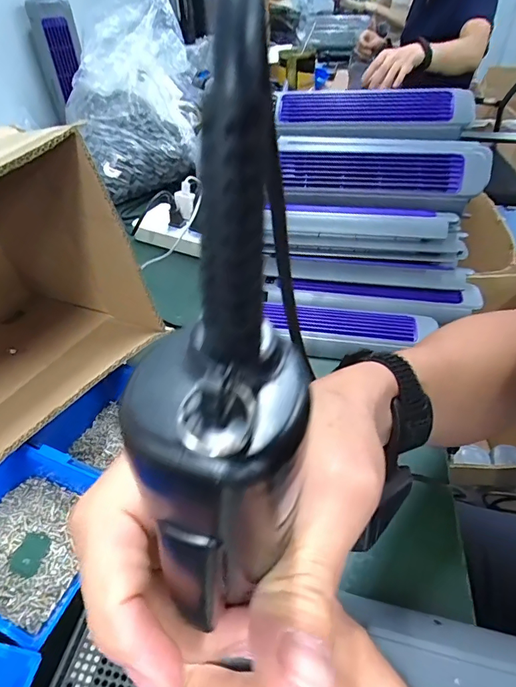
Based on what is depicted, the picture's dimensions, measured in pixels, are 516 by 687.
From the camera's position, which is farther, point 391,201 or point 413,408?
point 391,201

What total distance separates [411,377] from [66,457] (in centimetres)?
29.3

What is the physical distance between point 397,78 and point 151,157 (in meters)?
0.745

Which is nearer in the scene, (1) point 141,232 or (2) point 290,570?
(2) point 290,570

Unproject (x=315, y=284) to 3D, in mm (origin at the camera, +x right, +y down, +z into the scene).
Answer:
(81, -84, 601)

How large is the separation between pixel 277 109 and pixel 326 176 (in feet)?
0.556

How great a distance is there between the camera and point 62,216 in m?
0.450

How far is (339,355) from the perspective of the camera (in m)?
0.531

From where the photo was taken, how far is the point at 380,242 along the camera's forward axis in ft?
1.870

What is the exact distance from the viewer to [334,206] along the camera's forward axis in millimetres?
580

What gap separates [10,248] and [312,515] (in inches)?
22.74

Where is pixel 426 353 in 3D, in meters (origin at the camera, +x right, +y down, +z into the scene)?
(0.111, 0.007, 0.279)

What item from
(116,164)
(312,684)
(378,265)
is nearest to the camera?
(312,684)

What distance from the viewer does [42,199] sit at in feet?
1.467

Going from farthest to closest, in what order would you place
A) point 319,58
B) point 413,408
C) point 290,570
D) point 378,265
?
point 319,58
point 378,265
point 413,408
point 290,570

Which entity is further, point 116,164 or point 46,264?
point 116,164

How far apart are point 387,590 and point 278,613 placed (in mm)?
297

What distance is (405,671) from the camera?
0.247 meters

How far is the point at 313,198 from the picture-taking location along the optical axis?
590 mm

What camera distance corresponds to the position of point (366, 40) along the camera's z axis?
1334 mm

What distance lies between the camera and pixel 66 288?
56.0 centimetres

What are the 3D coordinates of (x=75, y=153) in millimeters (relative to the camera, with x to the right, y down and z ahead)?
(-155, -162, 360)

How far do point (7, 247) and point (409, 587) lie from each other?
600 millimetres
